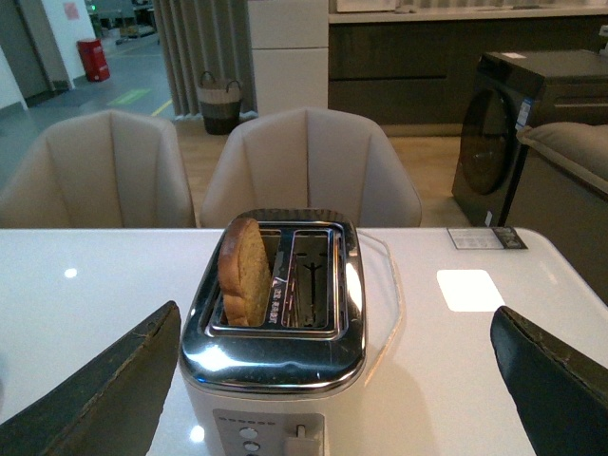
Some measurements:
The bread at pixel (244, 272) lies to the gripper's left.
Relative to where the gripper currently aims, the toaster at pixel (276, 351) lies twenty-nine millimetres to the left and one hundred forty-seven millimetres down.
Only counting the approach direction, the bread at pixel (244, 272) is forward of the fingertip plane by one hundred ninety-one millimetres.
